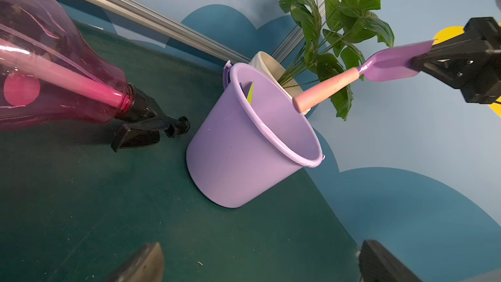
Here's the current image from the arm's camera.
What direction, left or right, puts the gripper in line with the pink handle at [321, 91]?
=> From what I can see, right.
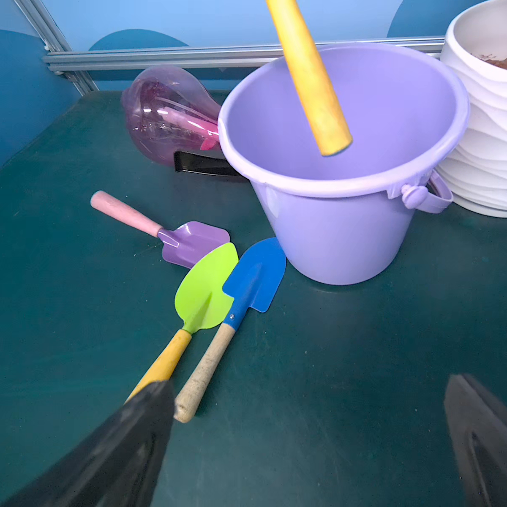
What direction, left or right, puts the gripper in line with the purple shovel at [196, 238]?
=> From what I can see, left.
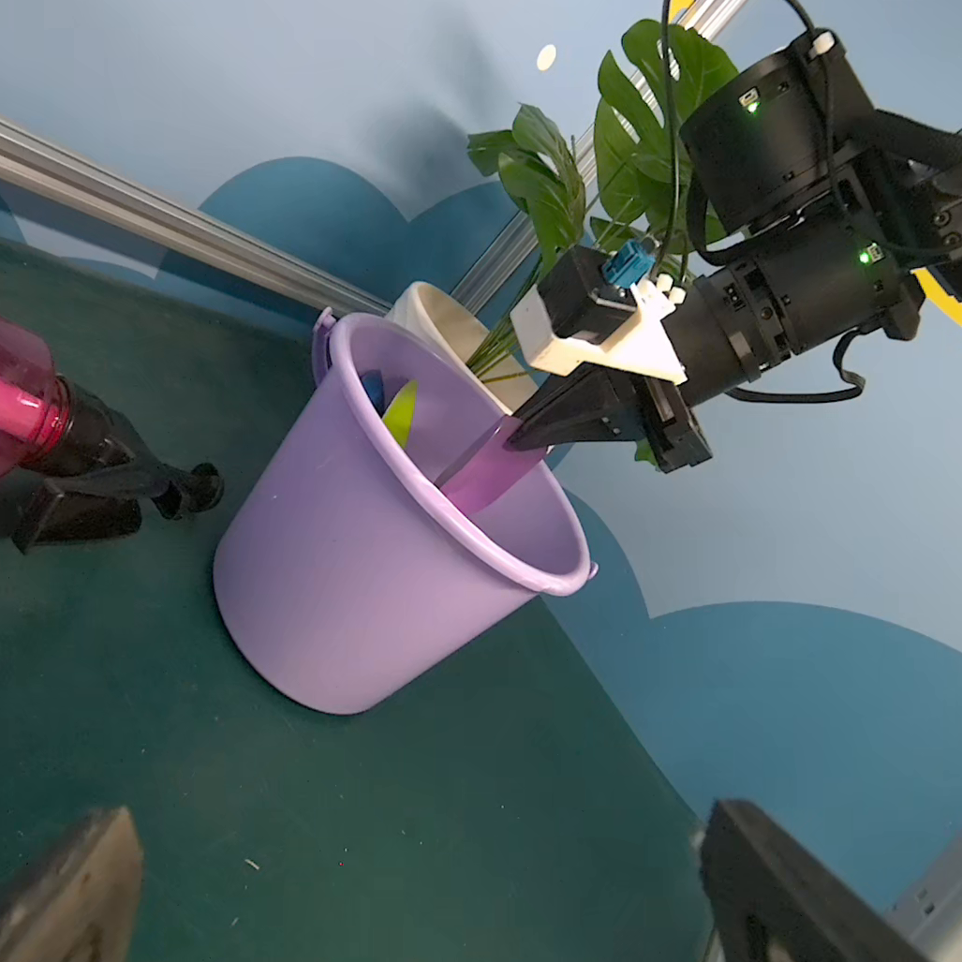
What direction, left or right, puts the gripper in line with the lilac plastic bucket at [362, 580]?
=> From what I can see, left.
